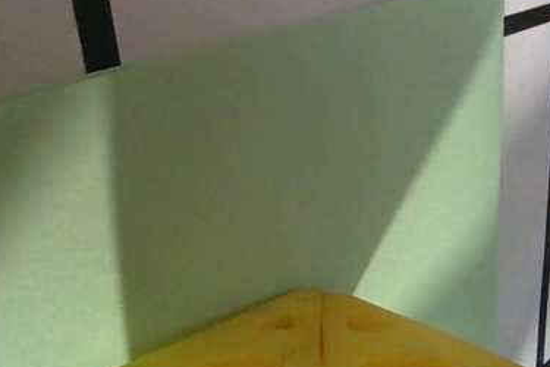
<question>What is the lateral distance, with direction, from the gripper tips to the light green paper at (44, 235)?</question>
<answer>Left by 3.0 centimetres.</answer>
